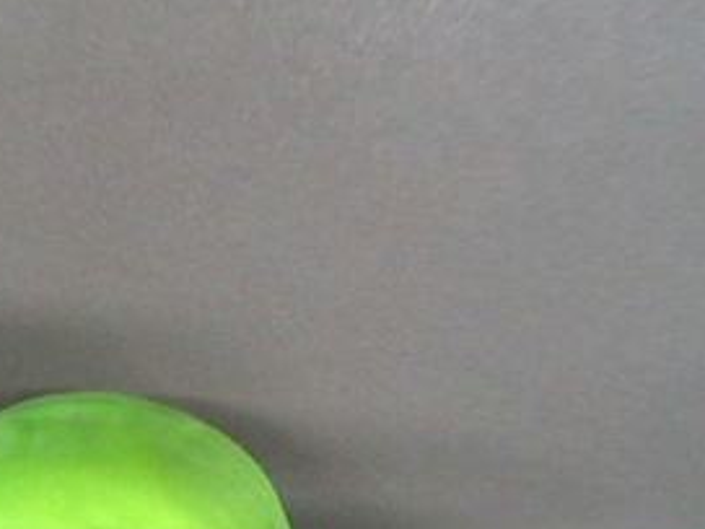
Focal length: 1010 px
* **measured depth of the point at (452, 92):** 8.8 inches
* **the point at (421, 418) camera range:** 9.1 inches
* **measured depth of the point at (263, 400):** 8.8 inches
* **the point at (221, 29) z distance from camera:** 8.4 inches
